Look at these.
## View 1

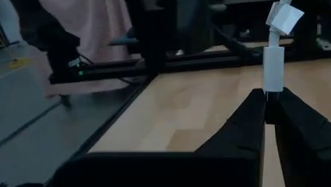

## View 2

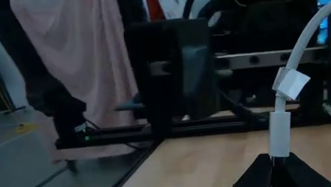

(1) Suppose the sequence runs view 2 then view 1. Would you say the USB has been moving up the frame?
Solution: Yes.
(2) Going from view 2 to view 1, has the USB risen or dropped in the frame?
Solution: Risen.
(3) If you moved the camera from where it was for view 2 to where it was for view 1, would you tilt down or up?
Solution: Down.
